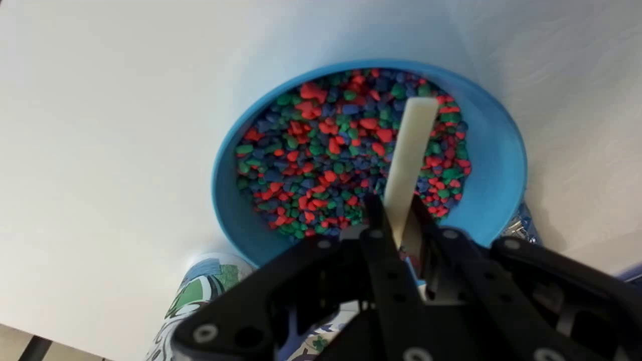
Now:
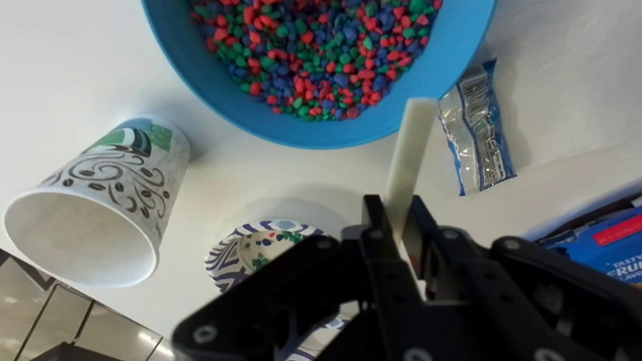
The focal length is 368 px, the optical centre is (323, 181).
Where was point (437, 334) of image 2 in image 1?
on the gripper
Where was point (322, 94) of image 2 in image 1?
hidden
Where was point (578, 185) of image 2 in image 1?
[614, 259]
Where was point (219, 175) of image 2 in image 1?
hidden
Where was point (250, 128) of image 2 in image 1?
hidden
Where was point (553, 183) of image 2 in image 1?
[589, 260]
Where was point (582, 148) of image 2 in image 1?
[614, 232]
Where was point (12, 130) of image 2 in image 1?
[98, 276]
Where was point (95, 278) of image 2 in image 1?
out of view
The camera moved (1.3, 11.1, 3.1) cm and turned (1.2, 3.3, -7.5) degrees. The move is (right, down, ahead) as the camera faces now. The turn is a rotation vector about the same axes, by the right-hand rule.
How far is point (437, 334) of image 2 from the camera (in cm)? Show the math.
Match in image 1: it moves with the camera, so can't triangulate
Estimated depth ≈ 7.6 cm
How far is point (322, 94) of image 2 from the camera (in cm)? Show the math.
Match in image 1: hidden, so can't triangulate
Estimated depth ≈ 23.5 cm
